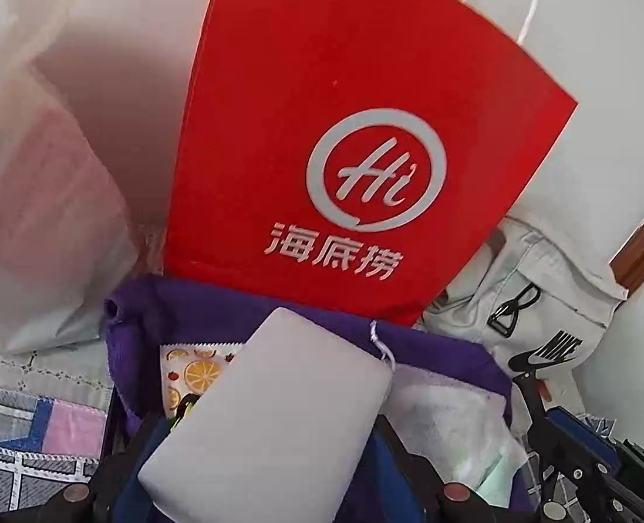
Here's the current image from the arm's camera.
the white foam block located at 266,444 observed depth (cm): 9
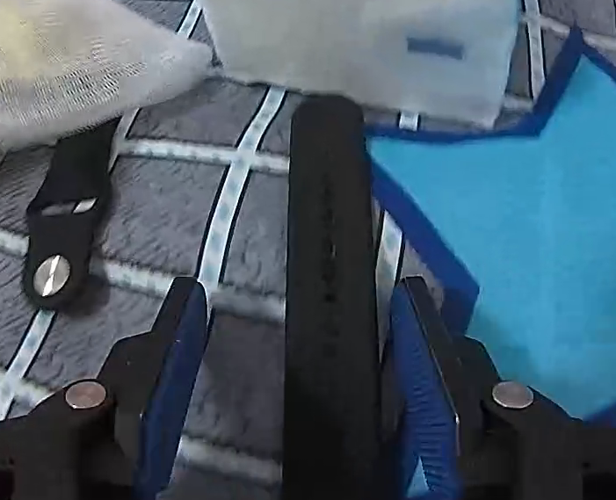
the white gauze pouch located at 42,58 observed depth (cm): 15
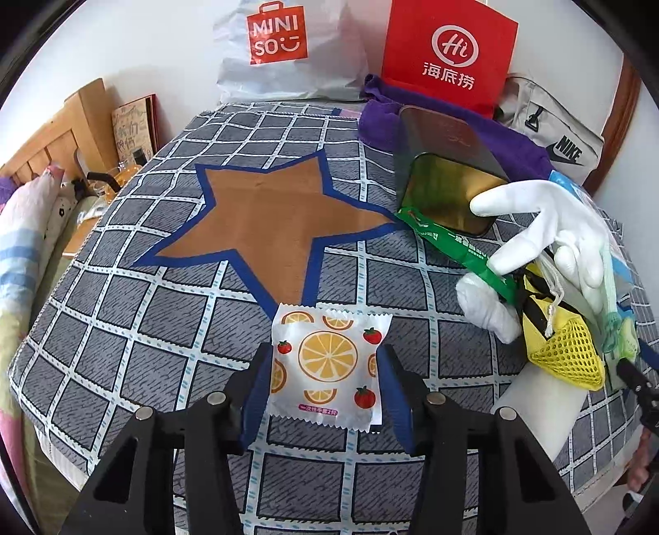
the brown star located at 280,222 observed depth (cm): 17
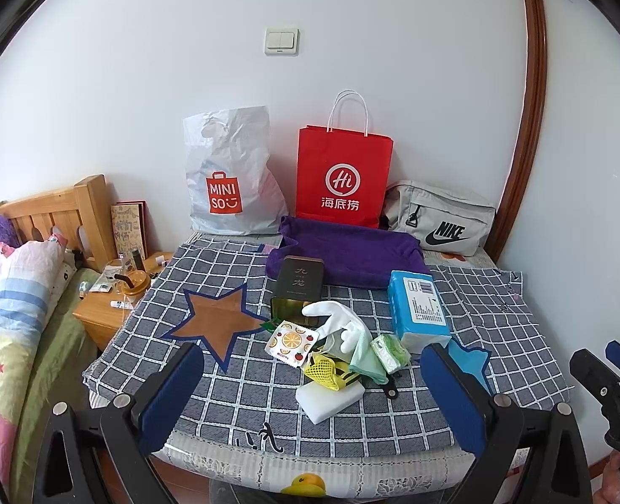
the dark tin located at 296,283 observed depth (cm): 43
